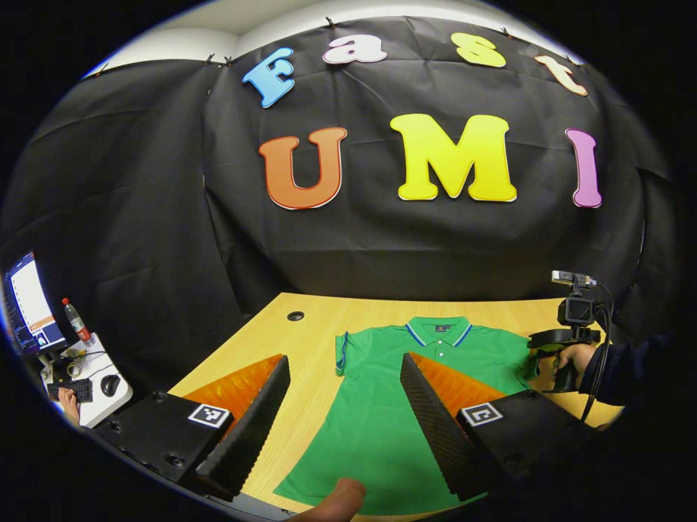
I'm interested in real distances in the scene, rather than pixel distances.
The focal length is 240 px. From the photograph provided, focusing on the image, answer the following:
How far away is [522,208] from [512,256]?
16.1cm

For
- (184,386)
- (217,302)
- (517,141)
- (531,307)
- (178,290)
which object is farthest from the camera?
(217,302)

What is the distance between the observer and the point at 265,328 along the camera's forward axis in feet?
1.914

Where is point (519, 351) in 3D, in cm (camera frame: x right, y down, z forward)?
(37.6, 22.2, 37.1)

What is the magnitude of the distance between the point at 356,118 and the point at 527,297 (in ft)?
2.684

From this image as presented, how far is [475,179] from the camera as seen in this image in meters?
0.515

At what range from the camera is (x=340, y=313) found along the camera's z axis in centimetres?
65.0

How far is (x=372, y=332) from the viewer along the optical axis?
1.795 ft

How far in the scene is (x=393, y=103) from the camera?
0.507 meters

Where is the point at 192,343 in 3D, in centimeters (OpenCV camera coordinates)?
(-60.3, 35.4, 69.2)

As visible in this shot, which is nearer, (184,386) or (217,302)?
(184,386)

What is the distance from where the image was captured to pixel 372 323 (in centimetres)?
58.7

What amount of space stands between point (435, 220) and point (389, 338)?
36.6 centimetres

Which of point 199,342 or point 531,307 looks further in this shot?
point 199,342

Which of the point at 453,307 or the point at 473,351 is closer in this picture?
the point at 473,351

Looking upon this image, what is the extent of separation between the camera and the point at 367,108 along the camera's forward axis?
0.534 metres

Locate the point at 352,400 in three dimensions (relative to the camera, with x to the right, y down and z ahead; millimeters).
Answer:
(7, 279, 341)

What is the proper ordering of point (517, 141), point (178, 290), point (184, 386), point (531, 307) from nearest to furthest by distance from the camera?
point (184, 386)
point (517, 141)
point (531, 307)
point (178, 290)

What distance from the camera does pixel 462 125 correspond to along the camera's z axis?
47.2 centimetres

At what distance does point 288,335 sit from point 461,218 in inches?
22.59

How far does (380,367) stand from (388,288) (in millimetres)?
335

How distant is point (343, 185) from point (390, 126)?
0.790 ft

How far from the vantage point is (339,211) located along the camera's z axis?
26.10 inches
